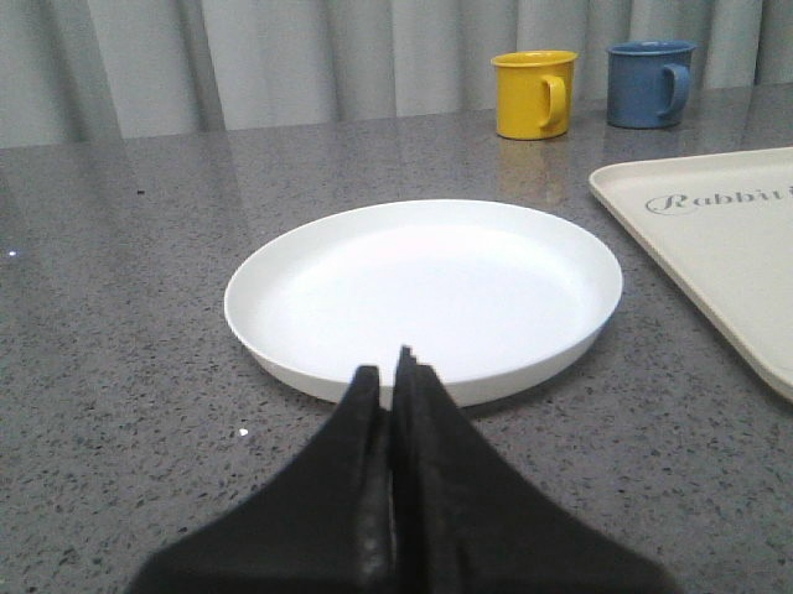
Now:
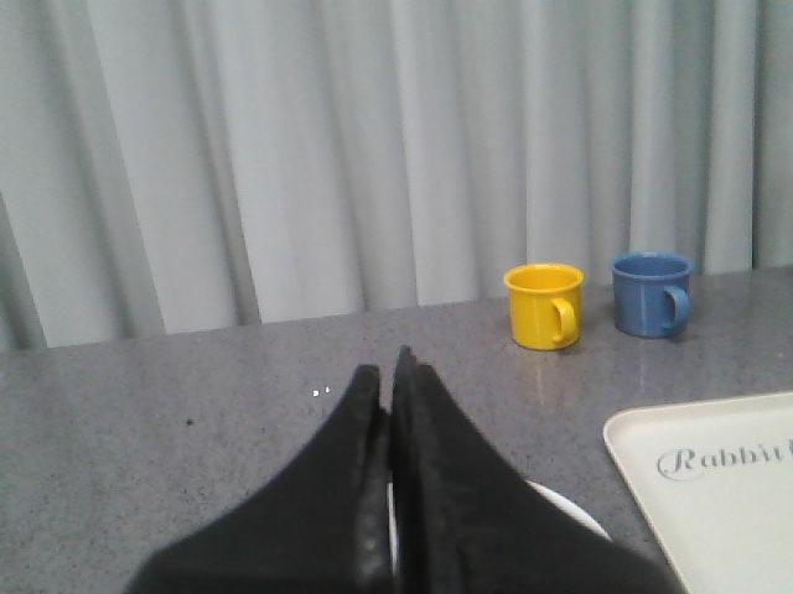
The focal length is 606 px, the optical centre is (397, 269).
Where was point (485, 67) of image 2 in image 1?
out of view
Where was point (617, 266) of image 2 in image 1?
[615, 49]
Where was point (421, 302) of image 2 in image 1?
[400, 112]
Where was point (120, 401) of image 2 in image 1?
[68, 182]
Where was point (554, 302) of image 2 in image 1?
[545, 79]
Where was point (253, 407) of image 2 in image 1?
[212, 184]
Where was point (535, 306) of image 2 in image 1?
[524, 86]
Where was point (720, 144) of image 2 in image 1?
out of view
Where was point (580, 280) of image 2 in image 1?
[573, 57]
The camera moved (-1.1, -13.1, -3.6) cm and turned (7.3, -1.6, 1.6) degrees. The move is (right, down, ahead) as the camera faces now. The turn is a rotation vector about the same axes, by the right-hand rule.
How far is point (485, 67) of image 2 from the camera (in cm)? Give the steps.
Match in image 1: out of view, so can't triangulate
Estimated depth: about 67.7 cm
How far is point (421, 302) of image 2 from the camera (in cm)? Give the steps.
Match in image 1: (400, 112)
Lens distortion: small
Without the rotation = (400, 112) rotated by (-7.3, 1.6, -1.6) degrees = (413, 192)
Shift in y = 192 - 302 = -110 px
Pixels from centre = 192 - 269 = -77 px
Depth = (focal length * move down - pixels from centre * move ahead) / shift = (606 * (-13.1) - (-77) * (-3.6)) / (-110) = (-7938.6 - 277.2) / (-110) = -8215.8 / (-110) = 74.7 cm
